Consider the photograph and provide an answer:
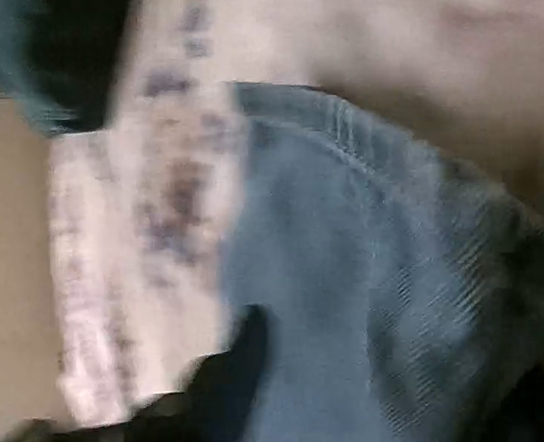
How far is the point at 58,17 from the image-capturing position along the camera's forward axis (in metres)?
0.365

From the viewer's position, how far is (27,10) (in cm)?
34.5

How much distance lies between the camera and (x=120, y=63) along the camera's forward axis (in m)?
0.430

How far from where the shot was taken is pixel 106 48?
0.413 metres

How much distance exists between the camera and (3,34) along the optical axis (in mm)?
363

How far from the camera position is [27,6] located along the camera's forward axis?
1.124 feet

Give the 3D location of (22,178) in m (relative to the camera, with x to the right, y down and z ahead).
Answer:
(-0.912, -0.136, 1.489)

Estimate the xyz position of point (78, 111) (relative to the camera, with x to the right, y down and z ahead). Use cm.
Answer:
(-20.4, -10.7, 43.9)

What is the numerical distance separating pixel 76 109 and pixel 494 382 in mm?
457

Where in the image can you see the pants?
[369,289]

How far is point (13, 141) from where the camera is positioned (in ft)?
4.674

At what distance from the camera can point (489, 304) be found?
0.256ft
